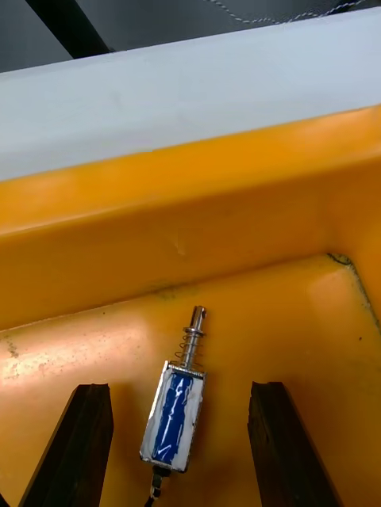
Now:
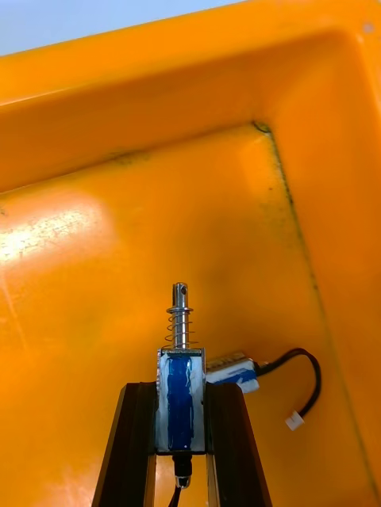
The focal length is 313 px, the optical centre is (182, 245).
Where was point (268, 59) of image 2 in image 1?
[360, 180]
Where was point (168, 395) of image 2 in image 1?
moved
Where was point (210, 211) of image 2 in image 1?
[277, 367]
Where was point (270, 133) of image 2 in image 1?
[351, 265]
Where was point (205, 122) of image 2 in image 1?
[269, 252]
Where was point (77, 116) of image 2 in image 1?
[108, 245]
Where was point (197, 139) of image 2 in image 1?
[257, 270]
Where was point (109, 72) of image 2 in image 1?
[151, 195]
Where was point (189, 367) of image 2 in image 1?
moved
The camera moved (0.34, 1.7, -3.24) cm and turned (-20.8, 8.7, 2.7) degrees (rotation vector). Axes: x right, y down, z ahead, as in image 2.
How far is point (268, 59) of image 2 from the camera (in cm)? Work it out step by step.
Same point in image 1: (360, 180)
Lens distortion: small
Corrected for the turn = (360, 180) rotated by (20.8, -8.7, -2.7) degrees = (317, 48)
Parallax in x = 317 − 268 = 49 px
Pixels from centre = 317 − 182 = 135 px
Depth = (focal length × move right − pixels from centre × move ahead) ÷ parallax = (313 × 0.34 − 135 × (-3.24)) ÷ 49 = (106.42 − (-437.4)) ÷ 49 = 543.82 ÷ 49 = 11.1 cm
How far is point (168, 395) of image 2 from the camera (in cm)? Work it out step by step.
Same point in image 1: it moved, so can't triangulate
Depth ≈ 9.5 cm
